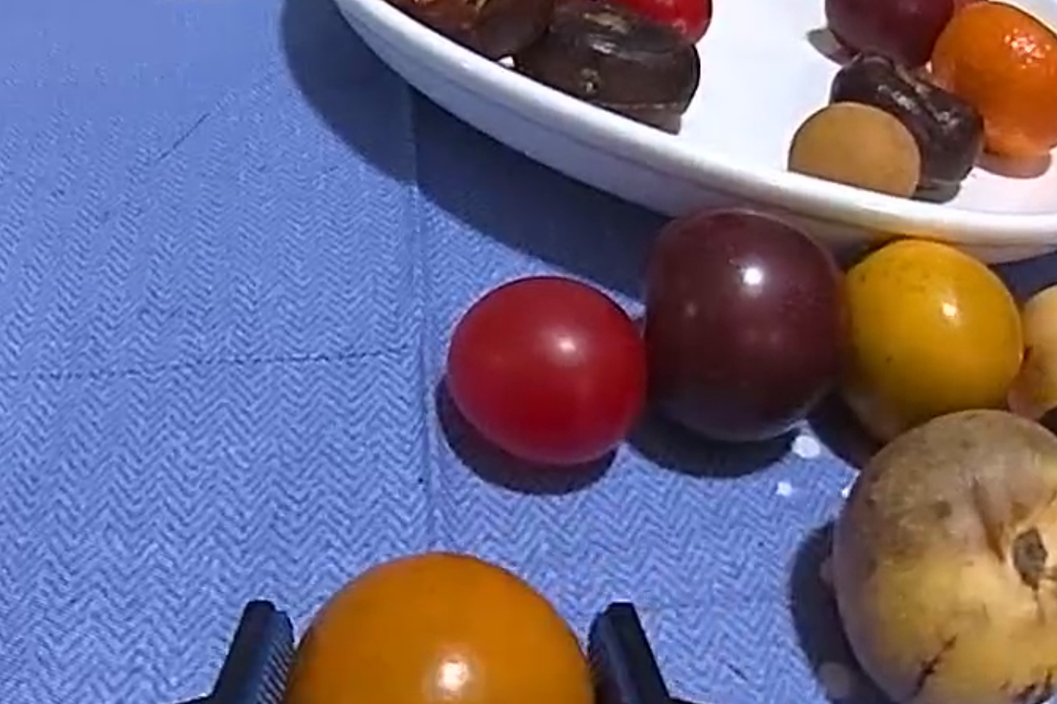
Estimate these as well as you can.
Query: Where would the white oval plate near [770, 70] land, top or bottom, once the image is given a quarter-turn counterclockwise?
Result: top
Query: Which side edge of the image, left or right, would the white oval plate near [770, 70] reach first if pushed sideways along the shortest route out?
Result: right
